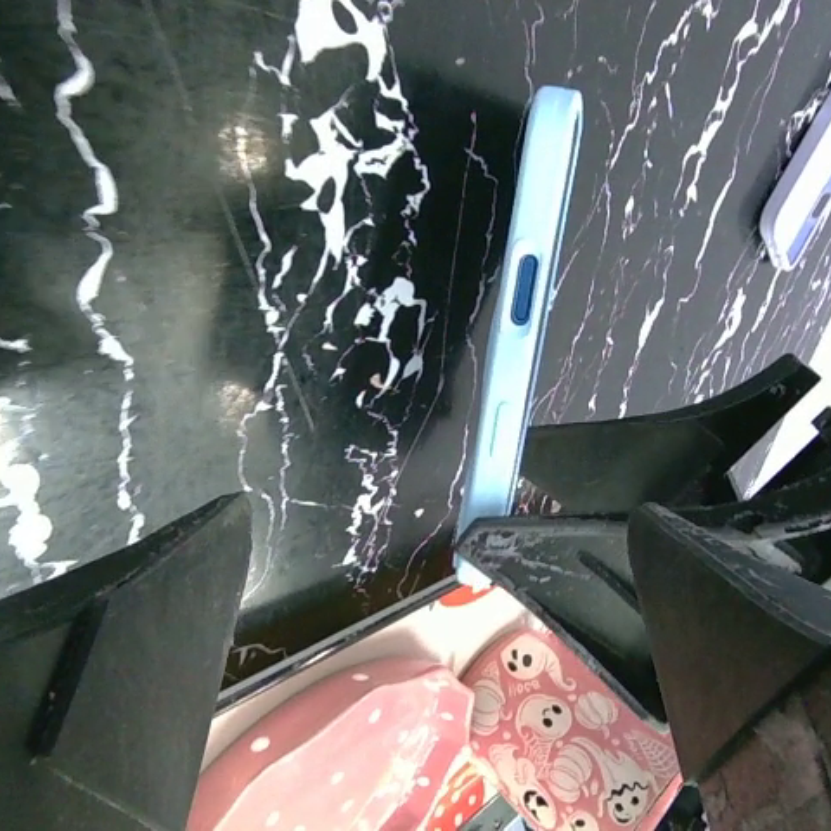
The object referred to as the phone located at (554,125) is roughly 11.7 cm long.
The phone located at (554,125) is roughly 1.4 cm across.
